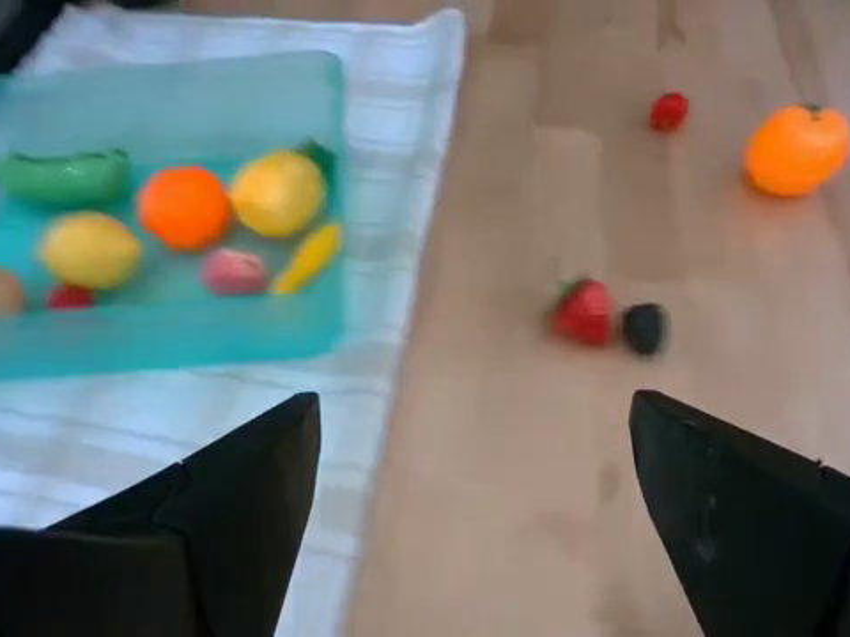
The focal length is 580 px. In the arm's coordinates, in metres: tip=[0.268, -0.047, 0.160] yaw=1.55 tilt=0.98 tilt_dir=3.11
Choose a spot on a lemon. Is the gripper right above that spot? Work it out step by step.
Lemon: pixel (89, 253)
Spot straight below the gripper: (433, 598)
Error right in the picture: about -0.183 m
Error up in the picture: about 0.164 m
Picture right, in the arm's axes = (cos(yaw), sin(yaw)) = (cos(1.55), sin(1.55)) = (0.021, 1.000)
Picture up, in the arm's axes = (-sin(yaw), cos(yaw)) = (-1.000, 0.021)
Move = error right * picture right + error up * picture up = -0.183 * (0.021, 1.000) + 0.164 * (-1.000, 0.021) = (-0.168, -0.180) m
Target = tip + move = (0.268, -0.047) + (-0.168, -0.180) = (0.100, -0.227) m
Length of the move = sqrt((-0.168)^2 + (-0.180)^2) = 0.246 m
Lined up (within 0.02 m)? 0.246 >= 0.02, so no
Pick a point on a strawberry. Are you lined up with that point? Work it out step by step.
Strawberry: pixel (579, 315)
Spot straight below the gripper: (433, 598)
Error right in the picture: about 0.078 m
Error up in the picture: about 0.130 m
Picture right, in the arm's axes = (cos(yaw), sin(yaw)) = (cos(1.55), sin(1.55)) = (0.021, 1.000)
Picture up, in the arm's axes = (-sin(yaw), cos(yaw)) = (-1.000, 0.021)
Move = error right * picture right + error up * picture up = 0.078 * (0.021, 1.000) + 0.130 * (-1.000, 0.021) = (-0.128, 0.081) m
Target = tip + move = (0.268, -0.047) + (-0.128, 0.081) = (0.140, 0.034) m
Length of the move = sqrt((-0.128)^2 + 0.081^2) = 0.151 m
Lined up (within 0.02 m)? 0.151 >= 0.02, so no
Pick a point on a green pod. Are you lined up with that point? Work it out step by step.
Green pod: pixel (73, 179)
Spot straight below the gripper: (433, 598)
Error right in the picture: about -0.219 m
Error up in the picture: about 0.232 m
Picture right, in the arm's axes = (cos(yaw), sin(yaw)) = (cos(1.55), sin(1.55)) = (0.021, 1.000)
Picture up, in the arm's axes = (-sin(yaw), cos(yaw)) = (-1.000, 0.021)
Move = error right * picture right + error up * picture up = -0.219 * (0.021, 1.000) + 0.232 * (-1.000, 0.021) = (-0.237, -0.214) m
Target = tip + move = (0.268, -0.047) + (-0.237, -0.214) = (0.031, -0.261) m
Length of the move = sqrt((-0.237)^2 + (-0.214)^2) = 0.319 m
Lined up (within 0.02 m)? 0.319 >= 0.02, so no
